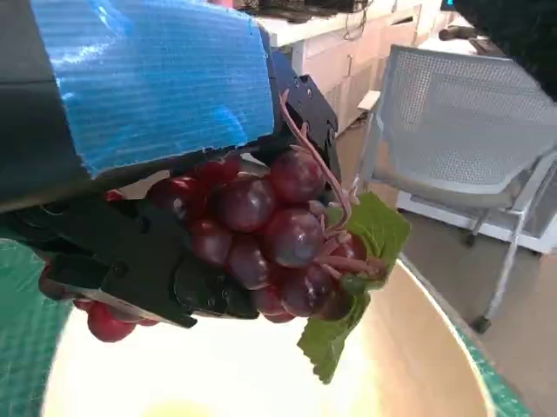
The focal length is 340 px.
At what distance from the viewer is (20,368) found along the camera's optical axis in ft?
0.788

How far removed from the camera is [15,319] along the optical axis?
27.4cm

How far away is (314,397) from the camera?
22.8 cm

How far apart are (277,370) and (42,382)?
0.162m

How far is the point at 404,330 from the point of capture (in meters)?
0.250

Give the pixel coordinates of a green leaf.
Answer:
(385, 228)

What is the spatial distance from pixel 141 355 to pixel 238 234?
191mm

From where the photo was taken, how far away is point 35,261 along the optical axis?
1.089ft

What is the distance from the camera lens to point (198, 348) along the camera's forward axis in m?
0.255

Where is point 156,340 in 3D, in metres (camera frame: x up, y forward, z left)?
(-0.097, 0.253, 0.090)

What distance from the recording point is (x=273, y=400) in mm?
226

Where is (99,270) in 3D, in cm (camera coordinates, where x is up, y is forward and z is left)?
(-1.3, 7.5, 3.9)

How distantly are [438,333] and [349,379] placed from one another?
0.227 ft

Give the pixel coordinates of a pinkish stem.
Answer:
[326, 171]

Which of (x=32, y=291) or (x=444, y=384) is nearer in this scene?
(x=444, y=384)

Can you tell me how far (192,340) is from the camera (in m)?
0.259

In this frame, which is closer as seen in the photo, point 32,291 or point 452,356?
point 452,356

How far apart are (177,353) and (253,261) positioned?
0.626 feet
